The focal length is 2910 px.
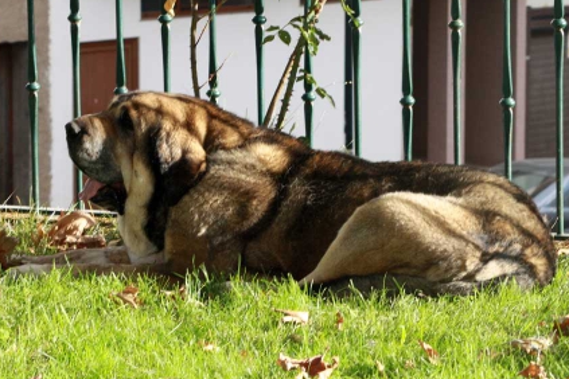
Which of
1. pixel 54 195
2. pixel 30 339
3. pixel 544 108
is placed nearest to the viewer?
pixel 30 339

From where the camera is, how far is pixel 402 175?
40.2 feet

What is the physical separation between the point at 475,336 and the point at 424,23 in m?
40.6

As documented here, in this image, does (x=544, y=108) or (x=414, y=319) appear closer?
(x=414, y=319)

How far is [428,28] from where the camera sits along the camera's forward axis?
166 feet

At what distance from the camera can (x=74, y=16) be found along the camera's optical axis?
47.3ft

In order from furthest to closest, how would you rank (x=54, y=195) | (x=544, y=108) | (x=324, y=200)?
(x=544, y=108)
(x=54, y=195)
(x=324, y=200)

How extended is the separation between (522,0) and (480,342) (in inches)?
1602

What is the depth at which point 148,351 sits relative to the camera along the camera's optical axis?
991 centimetres

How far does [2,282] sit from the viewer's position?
1152cm

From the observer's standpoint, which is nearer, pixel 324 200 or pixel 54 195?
pixel 324 200

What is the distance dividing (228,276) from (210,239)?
0.67 ft

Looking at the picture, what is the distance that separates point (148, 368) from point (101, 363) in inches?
6.2

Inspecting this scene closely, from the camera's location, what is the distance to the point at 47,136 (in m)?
38.1

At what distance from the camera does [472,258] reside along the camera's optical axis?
11382 mm

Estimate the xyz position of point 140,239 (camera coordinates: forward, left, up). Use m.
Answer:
(12.44, 0.62, -0.22)

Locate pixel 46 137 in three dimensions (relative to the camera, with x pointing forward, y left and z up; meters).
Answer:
(38.14, 3.12, 0.68)

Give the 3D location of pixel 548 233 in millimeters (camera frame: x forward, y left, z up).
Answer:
(12013, -1091, -181)

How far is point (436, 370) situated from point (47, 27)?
28.7 metres

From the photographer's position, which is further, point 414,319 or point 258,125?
point 258,125

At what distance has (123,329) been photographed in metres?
10.3

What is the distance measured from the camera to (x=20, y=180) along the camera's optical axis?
38.8 meters

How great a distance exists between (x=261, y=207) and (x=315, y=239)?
30 centimetres
